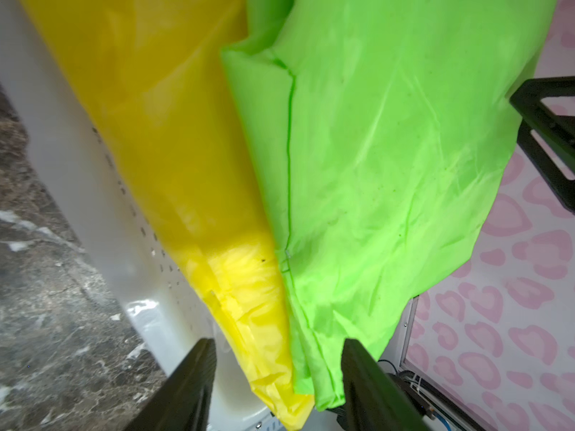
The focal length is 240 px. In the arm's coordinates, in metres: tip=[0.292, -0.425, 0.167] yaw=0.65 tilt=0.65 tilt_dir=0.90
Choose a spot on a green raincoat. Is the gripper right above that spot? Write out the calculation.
Green raincoat: at (389, 168)
Spot straight below the gripper: (243, 308)
Gap right in the image ≈ 0.067 m
Gap up in the image ≈ 0.061 m
Image right, in the arm's axes = (cos(yaw), sin(yaw)) = (cos(0.65), sin(0.65)) = (0.796, 0.605)
Image up, in the arm's axes = (-sin(yaw), cos(yaw)) = (-0.605, 0.796)
Move = gap right × image right + gap up × image up = 0.067 × (0.796, 0.605) + 0.061 × (-0.605, 0.796) = (0.016, 0.089) m
Target = tip + move = (0.292, -0.425) + (0.016, 0.089) = (0.308, -0.336) m
Distance to move = √(0.016² + 0.089²) = 0.090 m
Lined up (within 0.02 m)? 0.090 ≥ 0.02, so no
